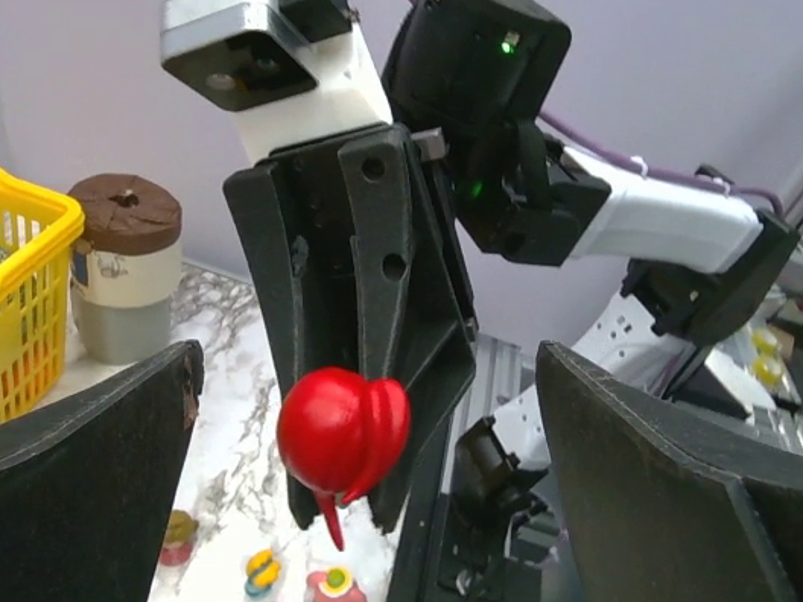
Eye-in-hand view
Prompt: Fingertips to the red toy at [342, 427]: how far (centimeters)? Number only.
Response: 2.1

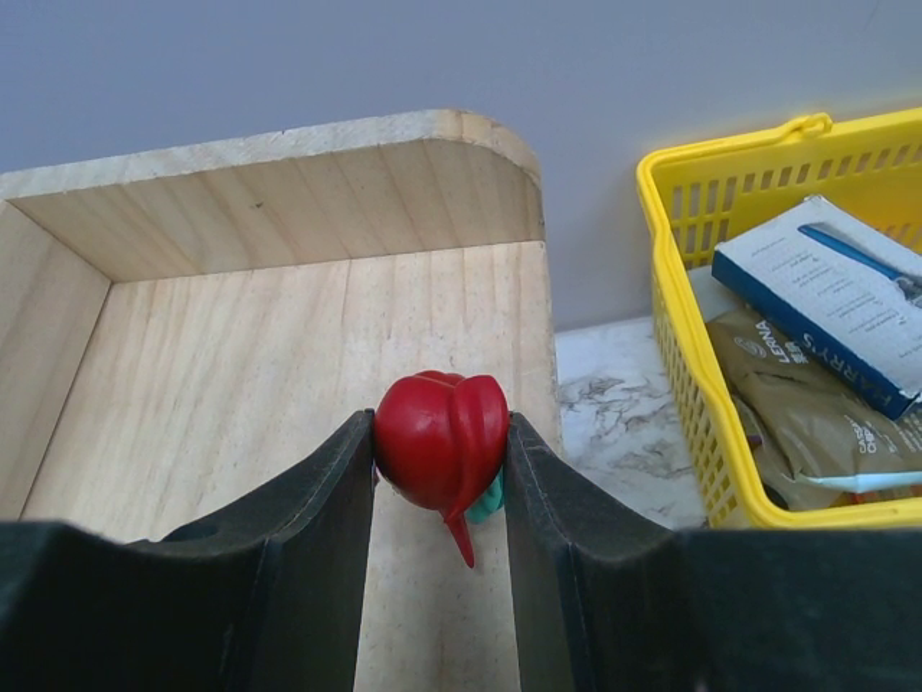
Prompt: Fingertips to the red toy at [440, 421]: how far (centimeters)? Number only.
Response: 2.0

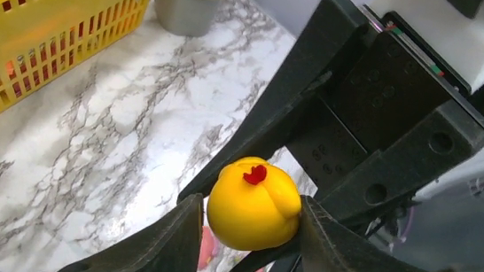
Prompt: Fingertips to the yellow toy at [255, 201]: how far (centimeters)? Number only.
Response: 2.3

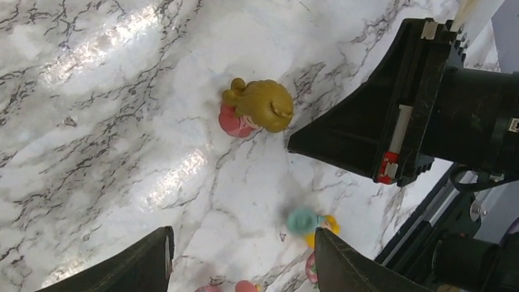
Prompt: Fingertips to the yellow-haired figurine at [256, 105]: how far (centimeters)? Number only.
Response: 10.5

